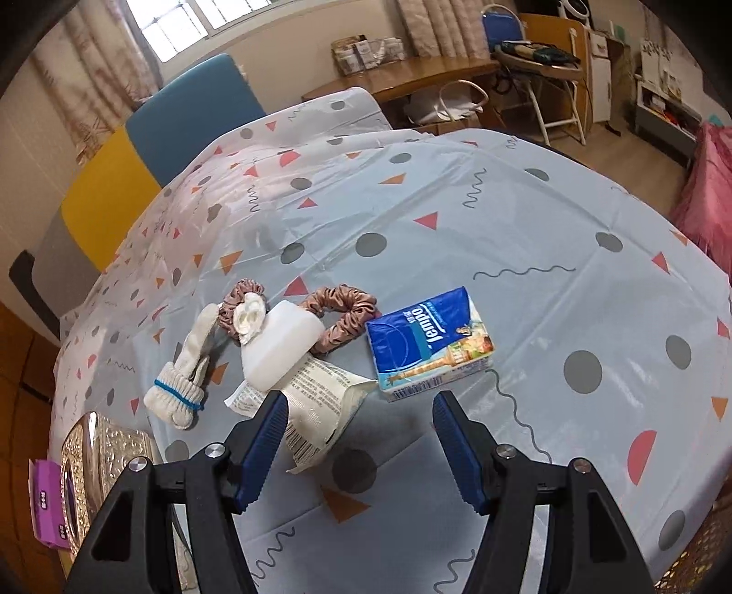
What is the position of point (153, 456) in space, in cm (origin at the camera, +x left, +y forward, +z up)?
(21.1, 20.3, -14.1)

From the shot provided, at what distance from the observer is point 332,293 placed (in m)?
0.231

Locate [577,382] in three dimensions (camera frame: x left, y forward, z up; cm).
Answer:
(-14.4, 14.2, -4.3)

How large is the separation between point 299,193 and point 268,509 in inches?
14.68

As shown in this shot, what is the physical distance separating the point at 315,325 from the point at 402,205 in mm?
180

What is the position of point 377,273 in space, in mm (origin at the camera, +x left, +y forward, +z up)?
(-15, 247, 40)

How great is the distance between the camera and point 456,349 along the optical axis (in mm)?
161

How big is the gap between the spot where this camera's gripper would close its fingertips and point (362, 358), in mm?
81

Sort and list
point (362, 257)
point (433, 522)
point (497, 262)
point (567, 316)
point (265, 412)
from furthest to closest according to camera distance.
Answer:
1. point (362, 257)
2. point (497, 262)
3. point (567, 316)
4. point (433, 522)
5. point (265, 412)

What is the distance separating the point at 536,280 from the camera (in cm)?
18.8

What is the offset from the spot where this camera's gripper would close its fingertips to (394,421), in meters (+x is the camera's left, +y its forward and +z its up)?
(-0.022, 0.048, -0.032)

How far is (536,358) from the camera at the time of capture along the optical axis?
0.162 m

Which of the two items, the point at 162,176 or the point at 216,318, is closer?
the point at 216,318

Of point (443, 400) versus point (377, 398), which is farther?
point (377, 398)

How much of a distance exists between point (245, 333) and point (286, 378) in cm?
5.1

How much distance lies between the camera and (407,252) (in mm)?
248

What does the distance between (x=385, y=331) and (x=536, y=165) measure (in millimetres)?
284

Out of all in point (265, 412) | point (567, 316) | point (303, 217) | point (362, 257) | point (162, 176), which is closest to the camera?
point (265, 412)

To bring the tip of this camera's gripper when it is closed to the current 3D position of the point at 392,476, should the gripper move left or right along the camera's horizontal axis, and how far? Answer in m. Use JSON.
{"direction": "right", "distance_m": 0.020}

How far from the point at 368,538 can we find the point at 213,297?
0.287m

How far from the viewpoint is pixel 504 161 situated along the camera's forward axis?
0.878 ft

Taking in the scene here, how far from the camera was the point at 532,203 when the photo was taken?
226 mm

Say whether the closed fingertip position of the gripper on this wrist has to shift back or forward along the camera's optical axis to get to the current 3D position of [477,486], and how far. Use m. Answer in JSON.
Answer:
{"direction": "back", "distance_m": 0.064}

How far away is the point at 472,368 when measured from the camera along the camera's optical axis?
0.165 m

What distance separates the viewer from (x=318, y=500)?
0.162 meters

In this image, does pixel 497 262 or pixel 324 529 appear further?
pixel 497 262

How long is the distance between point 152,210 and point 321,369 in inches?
29.99
